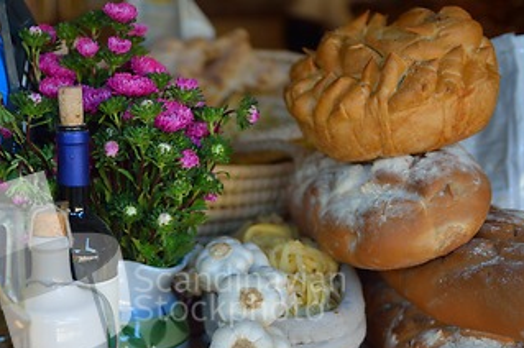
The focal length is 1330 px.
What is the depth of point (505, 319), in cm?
126.8
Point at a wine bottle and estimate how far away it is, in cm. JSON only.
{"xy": [89, 230], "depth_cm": 118.8}
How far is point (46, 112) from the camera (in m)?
1.241
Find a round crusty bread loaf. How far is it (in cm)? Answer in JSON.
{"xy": [395, 86], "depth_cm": 133.5}
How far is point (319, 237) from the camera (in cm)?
138.4
